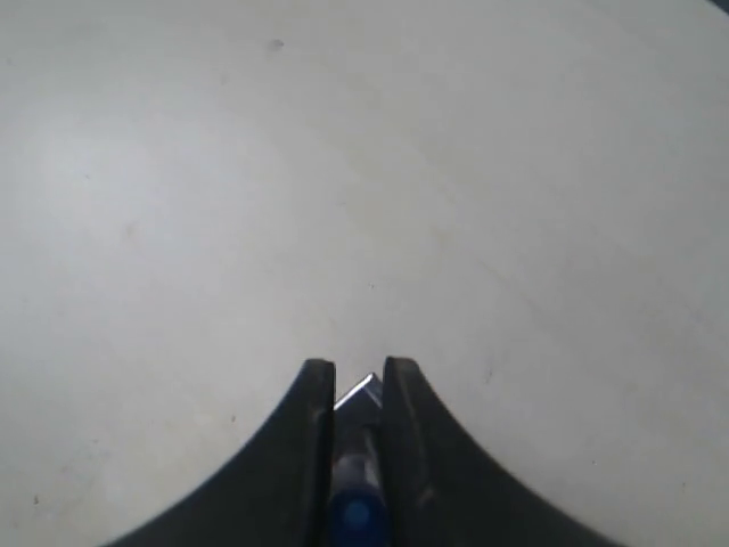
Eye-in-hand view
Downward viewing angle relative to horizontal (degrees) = 74
